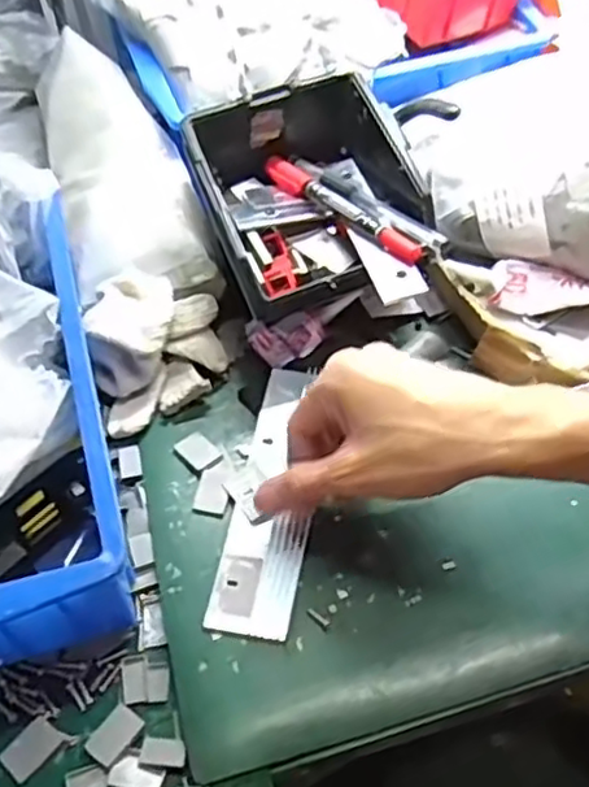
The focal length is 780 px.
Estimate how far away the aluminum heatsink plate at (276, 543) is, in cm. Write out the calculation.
Edges: (292, 371), (245, 636)
Actual size across the view: about 14.9 cm
Apparent size = sqrt((292 - 245)^2 + (636 - 371)^2) = 269 px
Depth = focal length * actual size / apparent size = 780 * 14.9 / 269 = 43.2 cm
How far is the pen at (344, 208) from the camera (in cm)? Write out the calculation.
Edges: (265, 164), (424, 258)
Actual size across the view: about 11.2 cm
Apparent size = sqrt((424 - 265)^2 + (258 - 164)^2) = 185 px
Depth = focal length * actual size / apparent size = 780 * 11.2 / 185 = 47.2 cm
